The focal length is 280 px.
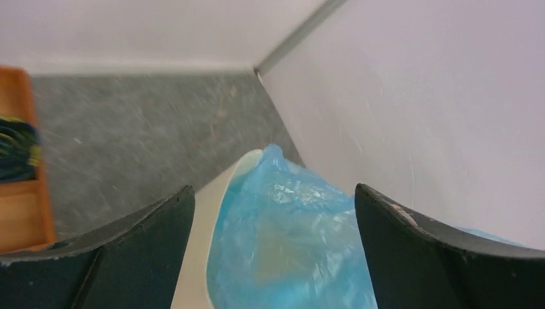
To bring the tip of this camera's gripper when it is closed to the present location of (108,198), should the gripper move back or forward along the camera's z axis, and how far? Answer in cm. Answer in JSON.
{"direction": "forward", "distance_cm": 28.9}

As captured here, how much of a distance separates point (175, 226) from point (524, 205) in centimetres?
73.4

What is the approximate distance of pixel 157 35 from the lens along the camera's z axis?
1.813ft

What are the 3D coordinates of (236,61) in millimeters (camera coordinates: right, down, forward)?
(-115, -268, 793)

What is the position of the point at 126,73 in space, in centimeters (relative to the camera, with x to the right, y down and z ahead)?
(-29.7, -16.1, 54.3)

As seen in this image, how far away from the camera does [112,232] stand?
3.36 inches

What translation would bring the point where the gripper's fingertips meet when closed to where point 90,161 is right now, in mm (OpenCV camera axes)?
(-297, -8, 291)

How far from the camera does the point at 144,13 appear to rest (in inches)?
19.18

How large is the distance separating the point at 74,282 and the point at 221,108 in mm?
647

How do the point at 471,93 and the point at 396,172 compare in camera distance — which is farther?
the point at 396,172

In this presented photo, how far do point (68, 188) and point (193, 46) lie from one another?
1.301ft

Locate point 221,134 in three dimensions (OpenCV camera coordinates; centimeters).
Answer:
(-13.0, -5.0, 65.2)

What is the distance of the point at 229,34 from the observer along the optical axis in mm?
671

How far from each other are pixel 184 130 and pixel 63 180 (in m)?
0.232

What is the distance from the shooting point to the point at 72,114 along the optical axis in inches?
17.67

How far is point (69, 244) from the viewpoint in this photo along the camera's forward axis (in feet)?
0.251

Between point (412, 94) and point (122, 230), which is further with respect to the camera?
point (412, 94)

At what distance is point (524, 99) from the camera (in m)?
0.541

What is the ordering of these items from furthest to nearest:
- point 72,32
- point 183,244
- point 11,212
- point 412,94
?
1. point 412,94
2. point 72,32
3. point 11,212
4. point 183,244

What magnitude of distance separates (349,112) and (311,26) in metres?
0.258

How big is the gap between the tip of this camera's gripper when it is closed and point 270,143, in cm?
61.1

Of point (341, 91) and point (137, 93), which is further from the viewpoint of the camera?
point (341, 91)

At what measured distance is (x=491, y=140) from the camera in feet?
1.923

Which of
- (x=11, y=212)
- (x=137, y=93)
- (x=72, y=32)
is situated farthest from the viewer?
(x=137, y=93)

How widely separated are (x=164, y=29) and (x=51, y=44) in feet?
0.616

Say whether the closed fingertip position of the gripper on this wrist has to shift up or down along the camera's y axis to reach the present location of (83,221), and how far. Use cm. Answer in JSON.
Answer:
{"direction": "down", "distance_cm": 7.8}

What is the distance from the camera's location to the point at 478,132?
0.597 meters
